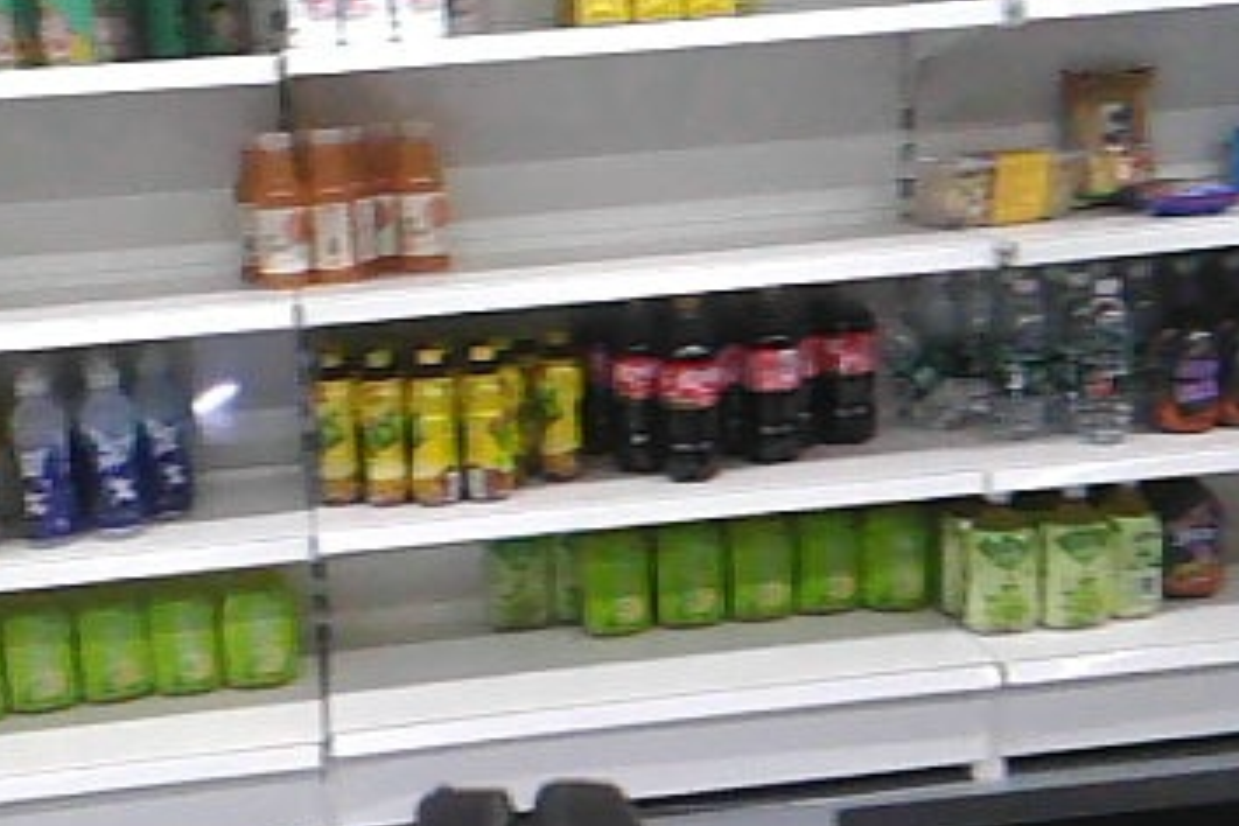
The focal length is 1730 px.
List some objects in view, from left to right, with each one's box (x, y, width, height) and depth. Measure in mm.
green bottle: [0, 598, 80, 116]; 2268 mm
green bottle: [74, 588, 80, 116]; 2288 mm
green bottle: [147, 584, 77, 112]; 2300 mm
green bottle: [220, 574, 81, 116]; 2316 mm
orange bottle: [396, 122, 56, 151]; 2249 mm
green bottle: [578, 528, 73, 109]; 2413 mm
green bottle: [654, 522, 74, 104]; 2417 mm
green bottle: [724, 514, 70, 109]; 2418 mm
green bottle: [794, 511, 67, 105]; 2440 mm
green bottle: [861, 504, 73, 108]; 2427 mm

